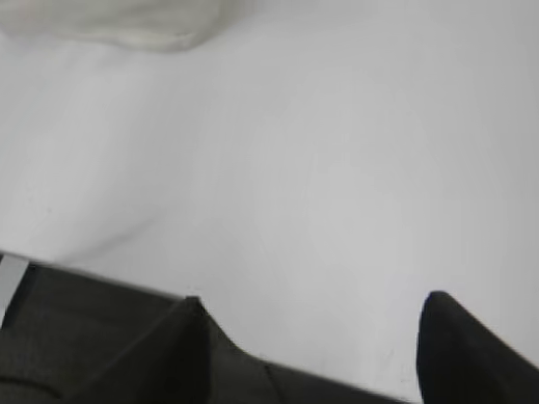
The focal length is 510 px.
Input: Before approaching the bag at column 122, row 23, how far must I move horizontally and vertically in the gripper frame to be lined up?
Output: left: 13.5 centimetres and up: 5.6 centimetres
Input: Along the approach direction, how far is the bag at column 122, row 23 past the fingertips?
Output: 30.8 centimetres
